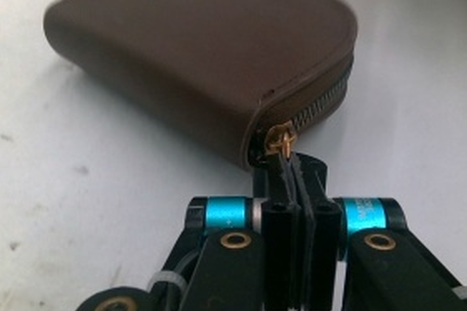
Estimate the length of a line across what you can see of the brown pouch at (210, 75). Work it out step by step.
True size ≈ 10.0 cm
Endpoints: (90, 75), (348, 75)
Size in the image = 348 - 90 = 258 px
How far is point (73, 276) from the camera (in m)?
0.108
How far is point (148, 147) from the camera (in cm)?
13.8
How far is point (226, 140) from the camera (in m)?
0.118
